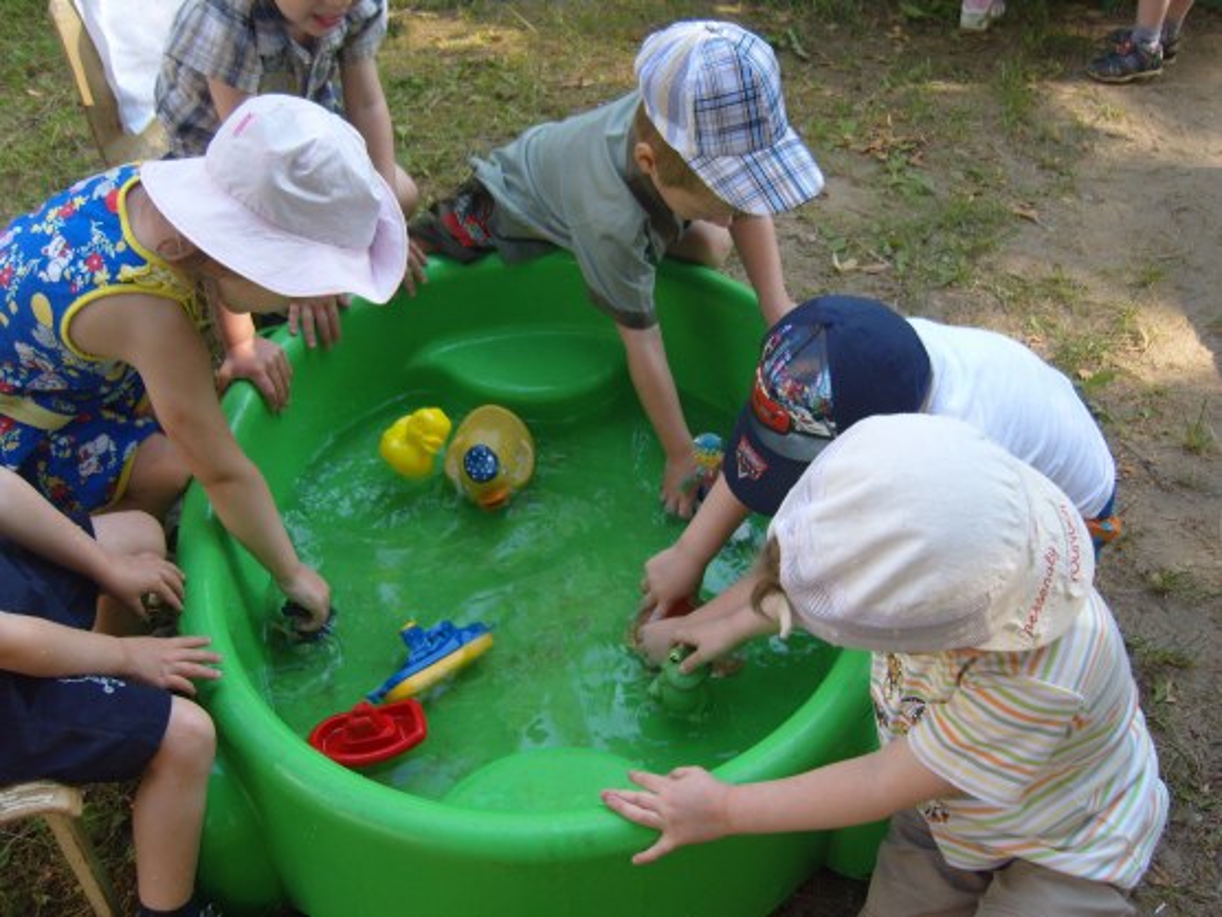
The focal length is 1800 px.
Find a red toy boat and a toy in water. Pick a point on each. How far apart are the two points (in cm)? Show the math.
Red toy boat: pixel (370, 733), depth: about 175.8 cm
Toy in water: pixel (431, 658), depth: about 184.5 cm
Offset across the image: about 8.1 cm
Depth offset = 184.5 - 175.8 = 8.7 cm
Total distance = sqrt(offset across the image^2 + depth offset^2) = sqrt(8.1^2 + 8.7^2) = 11.9 cm
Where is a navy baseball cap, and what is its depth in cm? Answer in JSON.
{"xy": [820, 390], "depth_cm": 156.0}
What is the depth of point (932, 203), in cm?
259.1
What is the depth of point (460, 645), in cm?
185.9
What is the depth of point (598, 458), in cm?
214.6
